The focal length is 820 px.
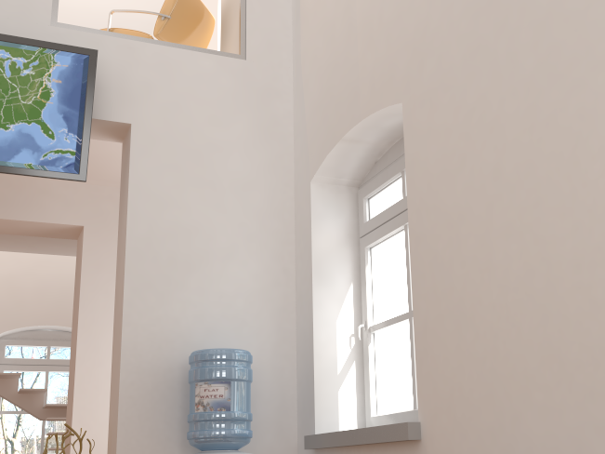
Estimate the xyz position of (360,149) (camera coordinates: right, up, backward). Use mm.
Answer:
(361, 485, -5141)

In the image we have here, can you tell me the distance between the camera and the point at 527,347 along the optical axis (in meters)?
3.08

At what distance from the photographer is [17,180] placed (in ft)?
24.7

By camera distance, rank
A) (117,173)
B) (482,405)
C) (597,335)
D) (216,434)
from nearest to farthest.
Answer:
(597,335)
(482,405)
(216,434)
(117,173)

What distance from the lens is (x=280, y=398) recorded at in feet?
17.3

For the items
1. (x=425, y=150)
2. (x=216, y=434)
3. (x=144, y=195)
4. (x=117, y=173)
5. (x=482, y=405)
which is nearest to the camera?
(x=482, y=405)

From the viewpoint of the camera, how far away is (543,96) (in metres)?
3.13

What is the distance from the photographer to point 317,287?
5247 millimetres

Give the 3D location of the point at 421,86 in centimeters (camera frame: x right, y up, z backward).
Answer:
(59, 70, -408)

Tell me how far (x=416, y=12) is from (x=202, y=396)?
2.43 meters

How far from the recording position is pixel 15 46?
5026 millimetres

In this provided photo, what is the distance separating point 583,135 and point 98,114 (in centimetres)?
340

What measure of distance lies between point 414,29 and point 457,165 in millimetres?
907

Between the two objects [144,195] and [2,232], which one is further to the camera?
[2,232]

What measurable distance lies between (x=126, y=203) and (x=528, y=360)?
3.05m

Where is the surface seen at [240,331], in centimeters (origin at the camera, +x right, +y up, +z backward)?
(-40, -67, -531)

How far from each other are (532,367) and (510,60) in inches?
49.2

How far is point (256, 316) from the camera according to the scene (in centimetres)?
537

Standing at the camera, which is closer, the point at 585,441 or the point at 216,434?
the point at 585,441

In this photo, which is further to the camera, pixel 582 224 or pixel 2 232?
pixel 2 232

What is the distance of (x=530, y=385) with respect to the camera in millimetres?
3046

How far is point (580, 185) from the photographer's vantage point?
2877 millimetres

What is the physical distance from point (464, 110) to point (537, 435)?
1473mm
